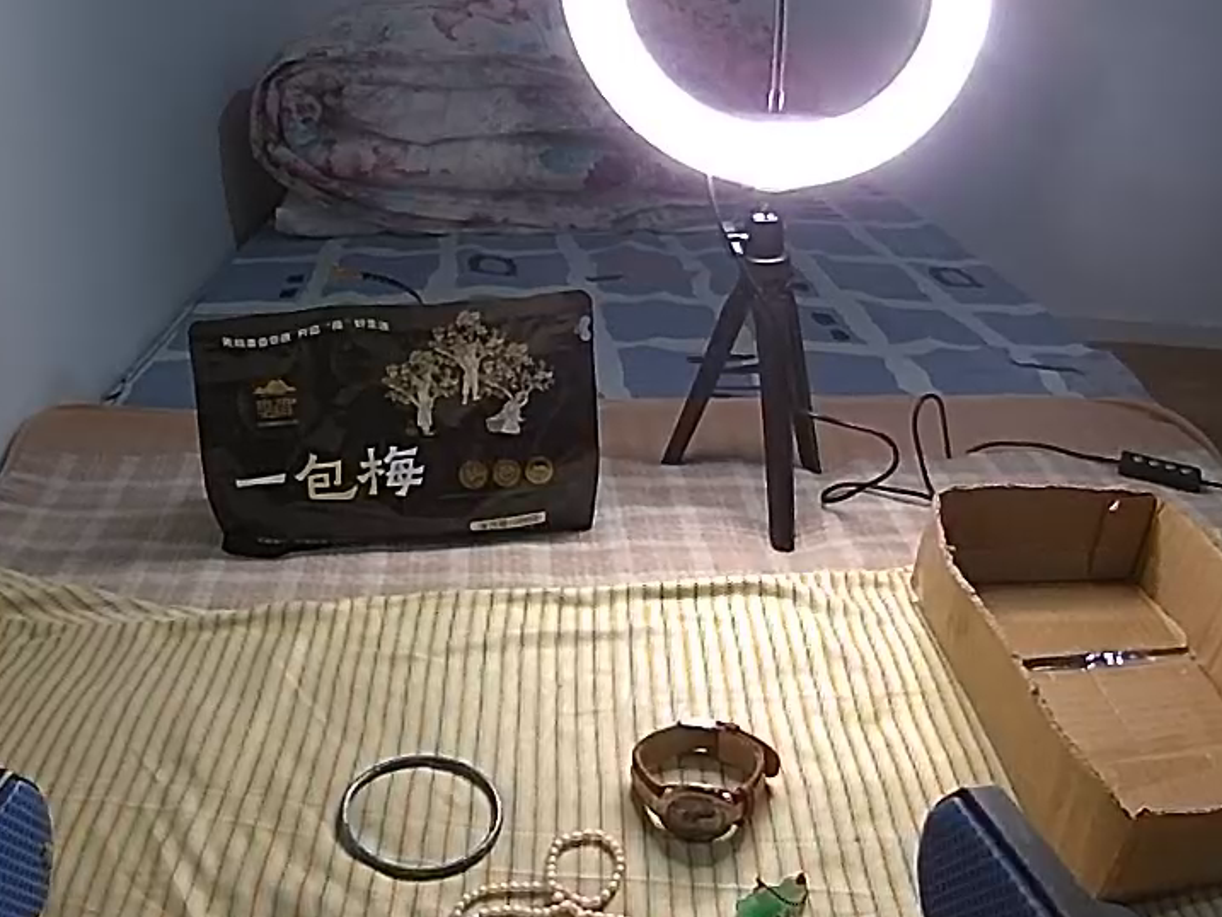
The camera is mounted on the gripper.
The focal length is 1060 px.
Does the dark snack bag located at column 394, row 420 fit in 0.094 m of space side to side?
Answer: No.
Give the depth of the striped cloth located at column 162, row 708 relative to the camera.
Answer: Approx. 0.494 m.
How long is the dark snack bag located at column 394, row 420 please?
Answer: Approx. 0.237 m.
Pick the nearer of the dark snack bag located at column 394, row 420 and the wristwatch located at column 701, row 776.
Answer: The wristwatch.
I need the actual distance from the striped cloth located at column 162, row 708 to the wristwatch located at column 701, row 776, not the on-screen one.
Answer: Approx. 0.258 m.
